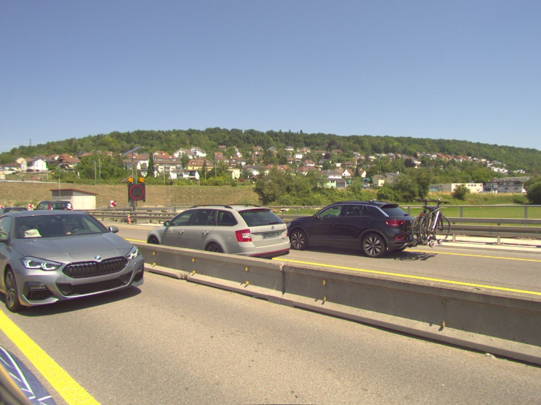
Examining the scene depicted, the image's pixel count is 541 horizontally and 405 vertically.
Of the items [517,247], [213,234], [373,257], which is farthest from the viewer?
[517,247]

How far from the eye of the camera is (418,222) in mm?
8367

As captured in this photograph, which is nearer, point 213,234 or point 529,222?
point 213,234

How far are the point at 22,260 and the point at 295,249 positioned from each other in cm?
487

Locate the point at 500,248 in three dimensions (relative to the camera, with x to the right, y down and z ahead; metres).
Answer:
(6.92, 1.35, 9.84)

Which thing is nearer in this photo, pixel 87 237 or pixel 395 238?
pixel 87 237

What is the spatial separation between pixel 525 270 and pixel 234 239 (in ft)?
20.5

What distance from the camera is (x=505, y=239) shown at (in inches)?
436

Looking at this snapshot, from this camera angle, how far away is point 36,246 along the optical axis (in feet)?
19.0

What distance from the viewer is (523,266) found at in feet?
24.1

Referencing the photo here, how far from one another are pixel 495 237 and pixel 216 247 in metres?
10.0

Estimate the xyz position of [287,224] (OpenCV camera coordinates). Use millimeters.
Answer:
(364, 468, 7231)

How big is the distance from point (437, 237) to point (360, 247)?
1.99m

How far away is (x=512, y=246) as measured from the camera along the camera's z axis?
1004 cm

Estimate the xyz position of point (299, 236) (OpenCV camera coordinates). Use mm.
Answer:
(650, 731, 7479)

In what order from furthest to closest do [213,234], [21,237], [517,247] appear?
1. [517,247]
2. [213,234]
3. [21,237]

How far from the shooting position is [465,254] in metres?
9.28

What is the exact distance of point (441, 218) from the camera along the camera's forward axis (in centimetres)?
788

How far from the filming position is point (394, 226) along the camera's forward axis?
337 inches

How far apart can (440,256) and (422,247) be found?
3.86 feet

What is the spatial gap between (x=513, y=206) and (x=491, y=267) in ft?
17.9

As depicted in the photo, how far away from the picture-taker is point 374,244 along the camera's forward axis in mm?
8917

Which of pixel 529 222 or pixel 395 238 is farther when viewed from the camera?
pixel 529 222
